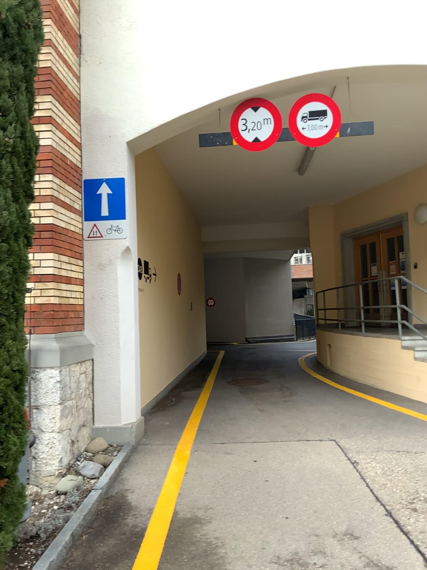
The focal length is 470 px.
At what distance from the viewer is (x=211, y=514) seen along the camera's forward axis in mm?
3461

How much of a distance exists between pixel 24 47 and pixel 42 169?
1.88 m

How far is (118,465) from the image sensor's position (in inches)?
174

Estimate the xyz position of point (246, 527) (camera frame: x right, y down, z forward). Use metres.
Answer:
(0.24, 1.71, 3.25)

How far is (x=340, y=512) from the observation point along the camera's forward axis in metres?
3.41

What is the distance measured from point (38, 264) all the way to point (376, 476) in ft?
11.7

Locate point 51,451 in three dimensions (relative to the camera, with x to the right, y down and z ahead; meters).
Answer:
(-1.48, 1.59, 4.32)

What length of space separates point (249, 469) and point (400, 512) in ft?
4.36

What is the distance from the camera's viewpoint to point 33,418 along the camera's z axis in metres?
4.25

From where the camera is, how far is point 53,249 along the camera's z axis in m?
4.59

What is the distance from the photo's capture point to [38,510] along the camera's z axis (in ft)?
11.4

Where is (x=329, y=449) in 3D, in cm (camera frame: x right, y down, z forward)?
(115, 168, 464)

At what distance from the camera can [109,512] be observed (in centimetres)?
358

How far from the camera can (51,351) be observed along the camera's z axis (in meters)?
4.36

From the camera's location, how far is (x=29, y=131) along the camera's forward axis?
9.06ft
